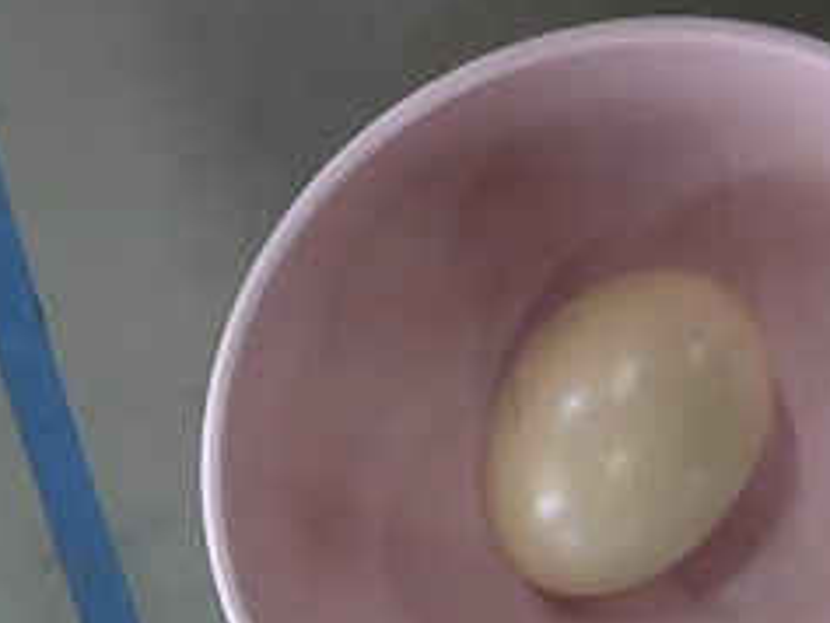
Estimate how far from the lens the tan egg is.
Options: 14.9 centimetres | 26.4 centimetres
26.4 centimetres
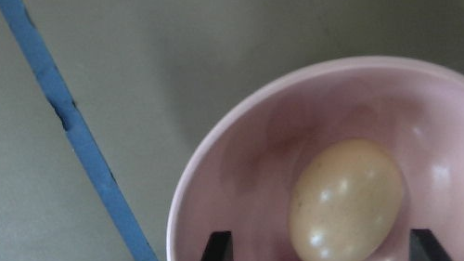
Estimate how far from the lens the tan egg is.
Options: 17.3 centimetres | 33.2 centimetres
17.3 centimetres
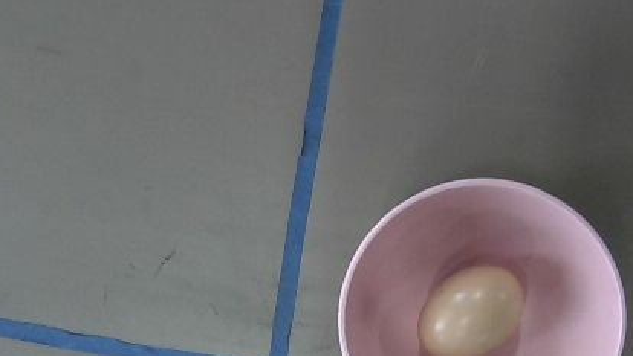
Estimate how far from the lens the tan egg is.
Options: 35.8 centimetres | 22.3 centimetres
35.8 centimetres
